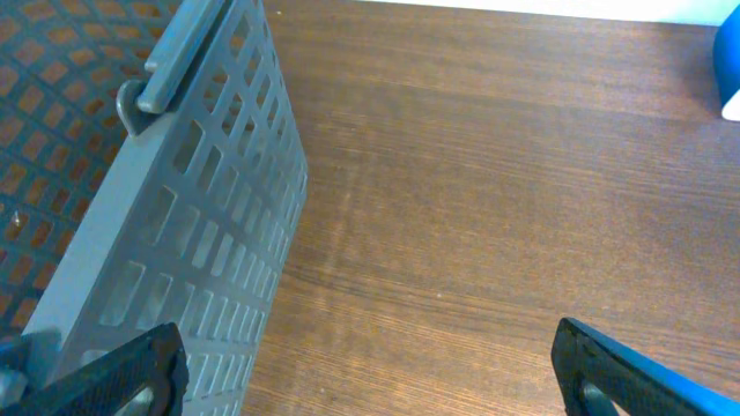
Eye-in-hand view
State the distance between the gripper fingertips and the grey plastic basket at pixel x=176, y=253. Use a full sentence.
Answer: The distance separating the grey plastic basket at pixel x=176, y=253 from the fingertips is 13.7 cm.
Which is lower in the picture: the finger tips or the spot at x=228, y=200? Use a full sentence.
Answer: The finger tips are lower in the picture.
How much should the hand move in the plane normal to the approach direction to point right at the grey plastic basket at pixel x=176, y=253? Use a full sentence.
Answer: The sideways and vertical offset from the gripper's axis to the grey plastic basket at pixel x=176, y=253 is 9.9 cm left and 3.2 cm down.
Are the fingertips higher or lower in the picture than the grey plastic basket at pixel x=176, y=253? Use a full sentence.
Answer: The fingertips are lower in the picture.
